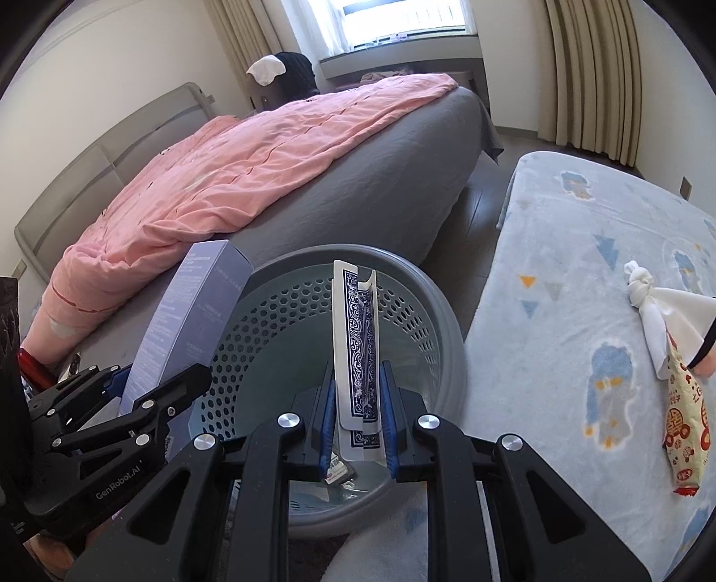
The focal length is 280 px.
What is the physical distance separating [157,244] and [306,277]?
8.61 inches

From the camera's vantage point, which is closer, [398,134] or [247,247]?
[247,247]

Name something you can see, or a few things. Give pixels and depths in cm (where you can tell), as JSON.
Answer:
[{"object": "light blue blanket", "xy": [559, 287], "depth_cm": 19.2}, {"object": "snack packet", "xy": [687, 425]}, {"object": "round grey perforated basket", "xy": [393, 278], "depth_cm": 24.4}, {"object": "white knotted cloth", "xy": [658, 309]}]

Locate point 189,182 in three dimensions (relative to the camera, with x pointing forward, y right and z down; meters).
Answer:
(0.422, -0.327, -0.226)

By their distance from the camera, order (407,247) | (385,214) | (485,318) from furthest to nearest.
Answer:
(407,247)
(385,214)
(485,318)

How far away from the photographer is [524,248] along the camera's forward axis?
229 mm

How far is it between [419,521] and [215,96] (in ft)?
9.492

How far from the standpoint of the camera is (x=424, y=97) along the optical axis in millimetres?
577

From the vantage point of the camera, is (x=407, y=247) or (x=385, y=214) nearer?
(x=385, y=214)

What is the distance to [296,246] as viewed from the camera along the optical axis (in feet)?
1.106

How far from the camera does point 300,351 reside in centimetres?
35.9

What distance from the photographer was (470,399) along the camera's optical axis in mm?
162

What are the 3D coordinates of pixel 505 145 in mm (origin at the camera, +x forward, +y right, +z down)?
(1345, 919, -964)

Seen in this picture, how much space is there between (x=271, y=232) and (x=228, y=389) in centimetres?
20.1

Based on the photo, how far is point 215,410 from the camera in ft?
0.810

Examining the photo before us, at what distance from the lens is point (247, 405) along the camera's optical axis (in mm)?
299

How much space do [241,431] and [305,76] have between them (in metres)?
2.019

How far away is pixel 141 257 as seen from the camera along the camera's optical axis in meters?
0.276
